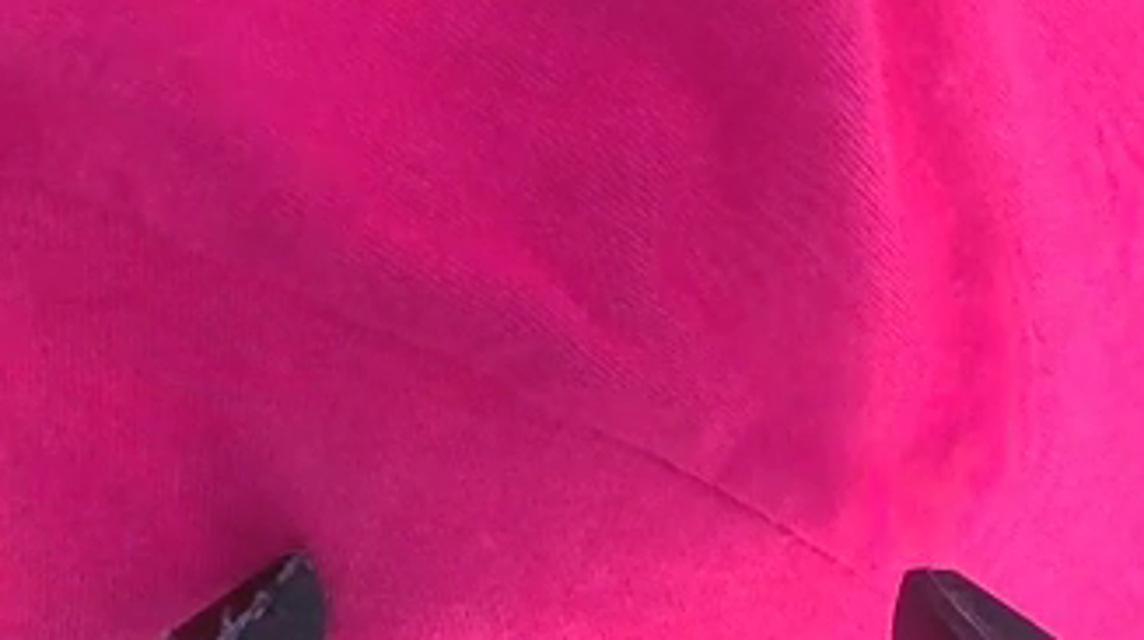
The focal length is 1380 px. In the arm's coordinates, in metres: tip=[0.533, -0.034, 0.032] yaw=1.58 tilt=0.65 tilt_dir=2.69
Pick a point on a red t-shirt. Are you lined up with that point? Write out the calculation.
Red t-shirt: at (470, 92)
Going straight down, the gripper lands at: (586, 555)
Error right in the picture ~ -0.012 m
Error up in the picture ~ 0.052 m
Picture right, in the arm's axes = (cos(yaw), sin(yaw)) = (cos(1.58), sin(1.58)) = (-0.009, 1.000)
Picture up, in the arm's axes = (-sin(yaw), cos(yaw)) = (-1.000, -0.009)
Move = error right * picture right + error up * picture up = -0.012 * (-0.009, 1.000) + 0.052 * (-1.000, -0.009) = (-0.052, -0.012) m
Goal = tip + move = (0.533, -0.034) + (-0.052, -0.012) = (0.481, -0.046) m
Distance to move = sqrt((-0.052)**2 + (-0.012)**2) = 0.053 m
Lined up (within 0.02 m)? 0.053 >= 0.02, so no
